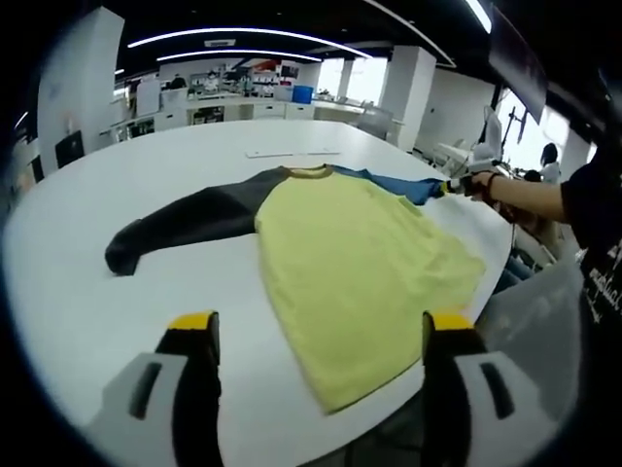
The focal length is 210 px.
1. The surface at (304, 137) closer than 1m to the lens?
Yes
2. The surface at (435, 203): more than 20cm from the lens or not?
Yes
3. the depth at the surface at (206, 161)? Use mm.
About 460mm
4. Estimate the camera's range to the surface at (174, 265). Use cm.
About 20.9cm
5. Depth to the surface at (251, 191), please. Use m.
About 0.351m
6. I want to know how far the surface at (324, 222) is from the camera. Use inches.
About 12.7in
